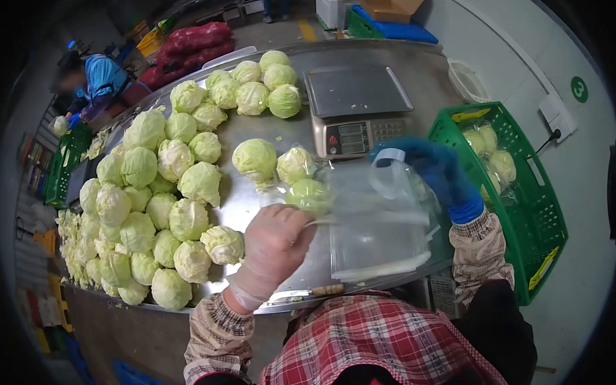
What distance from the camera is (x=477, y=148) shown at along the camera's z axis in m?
0.536

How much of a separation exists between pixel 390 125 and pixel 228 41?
7.387 ft

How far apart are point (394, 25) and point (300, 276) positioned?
1.401 metres

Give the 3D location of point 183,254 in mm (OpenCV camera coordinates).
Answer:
(-329, 164, 459)

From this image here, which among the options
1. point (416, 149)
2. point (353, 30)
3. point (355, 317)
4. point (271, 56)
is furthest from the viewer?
point (353, 30)

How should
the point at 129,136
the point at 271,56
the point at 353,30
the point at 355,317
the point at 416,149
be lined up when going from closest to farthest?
the point at 416,149, the point at 355,317, the point at 129,136, the point at 271,56, the point at 353,30

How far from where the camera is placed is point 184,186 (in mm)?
542

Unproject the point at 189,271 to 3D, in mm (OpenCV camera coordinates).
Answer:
(-312, 208, 452)

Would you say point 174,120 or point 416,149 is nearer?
point 416,149

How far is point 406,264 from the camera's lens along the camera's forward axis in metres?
0.535

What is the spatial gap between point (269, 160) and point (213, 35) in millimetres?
2008

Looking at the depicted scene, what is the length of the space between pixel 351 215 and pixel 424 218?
240 millimetres

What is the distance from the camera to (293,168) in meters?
0.549

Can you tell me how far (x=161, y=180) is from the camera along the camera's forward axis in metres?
0.571

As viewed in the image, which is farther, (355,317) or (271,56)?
(271,56)

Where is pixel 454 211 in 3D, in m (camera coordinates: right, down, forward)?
(0.210, 0.027, 0.241)

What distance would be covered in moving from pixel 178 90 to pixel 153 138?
0.195m

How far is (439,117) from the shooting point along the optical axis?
479 mm

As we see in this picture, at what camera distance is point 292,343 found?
256 mm

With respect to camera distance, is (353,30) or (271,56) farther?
(353,30)

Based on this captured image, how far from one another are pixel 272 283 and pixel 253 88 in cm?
62.9

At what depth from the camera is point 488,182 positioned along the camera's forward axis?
366 millimetres

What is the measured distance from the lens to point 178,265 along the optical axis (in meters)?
0.460
